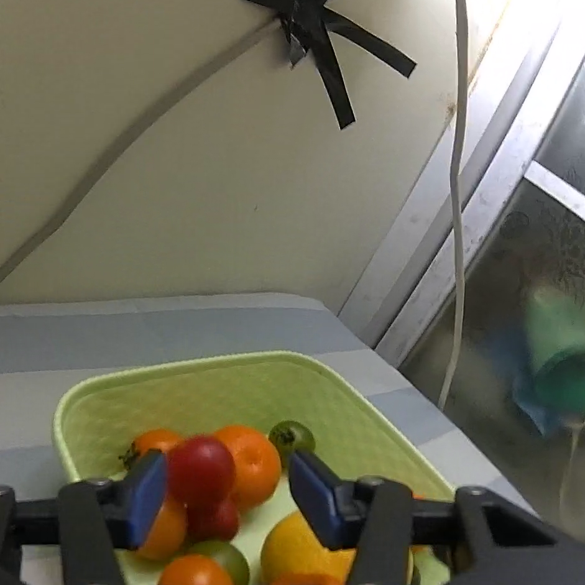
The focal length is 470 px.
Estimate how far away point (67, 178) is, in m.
0.268
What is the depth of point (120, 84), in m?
0.243
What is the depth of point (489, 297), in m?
0.464
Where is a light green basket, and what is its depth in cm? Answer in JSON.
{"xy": [191, 397], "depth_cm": 23.0}
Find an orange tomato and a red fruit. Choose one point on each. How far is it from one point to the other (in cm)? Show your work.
Orange tomato: at (256, 459), depth ≈ 20.8 cm
Red fruit: at (201, 464), depth ≈ 17.6 cm
Difference in the image plane ≈ 2.3 cm
Depth difference = 20.8 - 17.6 = 3.2 cm
Straight-line distance = √(difference in the image plane² + depth difference²) = √(2.3² + 3.2²) = 3.9 cm
